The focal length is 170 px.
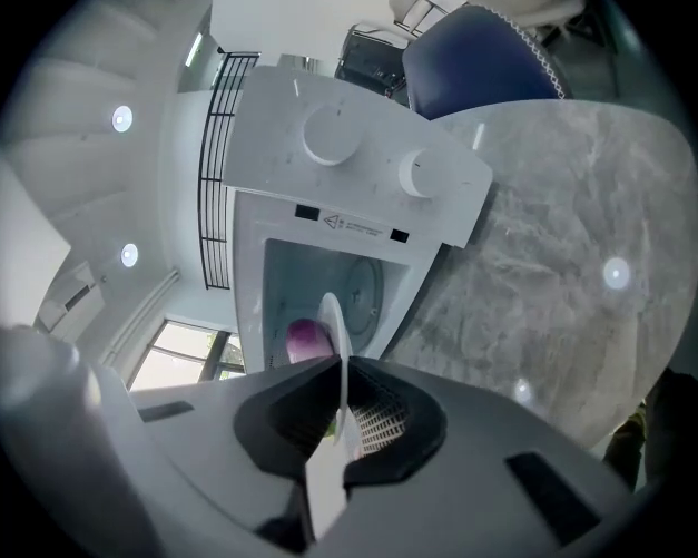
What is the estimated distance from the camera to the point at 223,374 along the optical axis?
9.521 ft

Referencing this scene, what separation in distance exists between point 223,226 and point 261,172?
186.36 inches

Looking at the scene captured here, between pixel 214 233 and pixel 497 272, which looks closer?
pixel 497 272

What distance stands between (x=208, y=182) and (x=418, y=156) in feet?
15.482

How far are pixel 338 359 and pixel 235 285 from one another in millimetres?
140

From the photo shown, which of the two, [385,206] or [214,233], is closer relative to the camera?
[385,206]

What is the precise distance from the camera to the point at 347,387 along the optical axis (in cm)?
9.9

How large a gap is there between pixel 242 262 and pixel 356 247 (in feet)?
0.389

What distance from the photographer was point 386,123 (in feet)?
0.307

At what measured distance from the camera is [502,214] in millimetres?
134

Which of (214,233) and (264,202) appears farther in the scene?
(214,233)

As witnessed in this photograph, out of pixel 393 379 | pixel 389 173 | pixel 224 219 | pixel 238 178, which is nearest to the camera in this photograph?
pixel 393 379

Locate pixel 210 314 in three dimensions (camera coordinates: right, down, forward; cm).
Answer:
(-357.1, 92.7, 361.2)

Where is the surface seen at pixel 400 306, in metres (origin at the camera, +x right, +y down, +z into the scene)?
(0.075, 0.041, 0.238)

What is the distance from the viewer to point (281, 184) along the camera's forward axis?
10.6cm

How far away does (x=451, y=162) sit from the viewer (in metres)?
0.116

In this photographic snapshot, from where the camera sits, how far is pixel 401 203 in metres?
0.132

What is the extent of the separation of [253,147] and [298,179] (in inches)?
1.54

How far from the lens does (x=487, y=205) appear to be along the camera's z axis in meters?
0.151

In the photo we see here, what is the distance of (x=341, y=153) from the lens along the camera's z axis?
9.3 cm

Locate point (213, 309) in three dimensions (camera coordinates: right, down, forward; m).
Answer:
(-3.620, 0.806, 3.760)

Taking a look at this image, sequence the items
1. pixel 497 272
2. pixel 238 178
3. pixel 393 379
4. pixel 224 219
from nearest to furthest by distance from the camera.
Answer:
pixel 393 379 < pixel 238 178 < pixel 497 272 < pixel 224 219

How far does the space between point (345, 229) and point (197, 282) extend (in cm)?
599.3
